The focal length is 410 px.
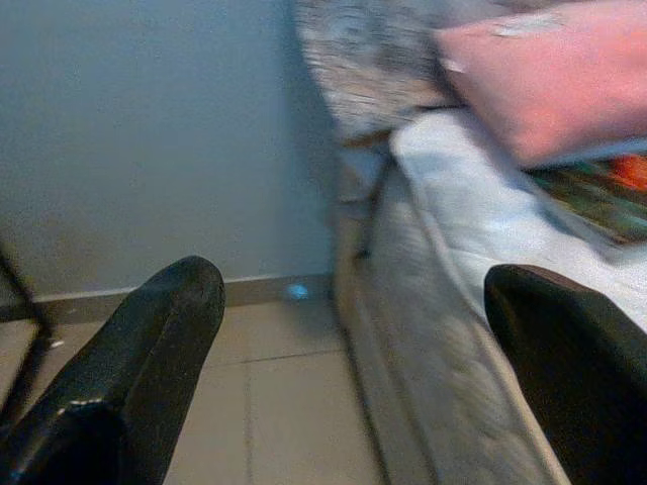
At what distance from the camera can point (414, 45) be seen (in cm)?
60.0

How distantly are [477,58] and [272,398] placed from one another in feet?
2.41

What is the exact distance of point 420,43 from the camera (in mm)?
600

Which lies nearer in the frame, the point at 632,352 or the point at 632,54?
the point at 632,352

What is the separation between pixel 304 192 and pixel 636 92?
0.57 m

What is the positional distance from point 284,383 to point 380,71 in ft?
2.15

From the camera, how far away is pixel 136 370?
6.0 cm

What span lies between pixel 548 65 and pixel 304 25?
0.32 meters

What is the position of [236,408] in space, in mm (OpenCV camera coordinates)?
(-179, 352, 856)

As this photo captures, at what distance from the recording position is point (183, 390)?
7.9 cm

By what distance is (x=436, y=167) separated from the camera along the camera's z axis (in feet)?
1.65

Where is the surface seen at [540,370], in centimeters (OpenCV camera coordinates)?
(4.4, 2.6, 8.2)

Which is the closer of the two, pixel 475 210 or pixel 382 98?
pixel 475 210

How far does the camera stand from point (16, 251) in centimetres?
86.3

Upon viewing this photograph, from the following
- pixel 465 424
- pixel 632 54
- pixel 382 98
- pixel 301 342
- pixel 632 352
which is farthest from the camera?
pixel 301 342

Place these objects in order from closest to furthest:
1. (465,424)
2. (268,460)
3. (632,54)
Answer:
(465,424)
(632,54)
(268,460)

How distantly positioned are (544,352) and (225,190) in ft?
2.68

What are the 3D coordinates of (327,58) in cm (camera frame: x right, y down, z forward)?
(0.7, -26.2, 58.9)

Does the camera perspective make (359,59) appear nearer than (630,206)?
No

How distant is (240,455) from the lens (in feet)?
2.62

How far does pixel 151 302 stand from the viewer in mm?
74

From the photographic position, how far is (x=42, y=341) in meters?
0.95

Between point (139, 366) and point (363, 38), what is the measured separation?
2.031 feet
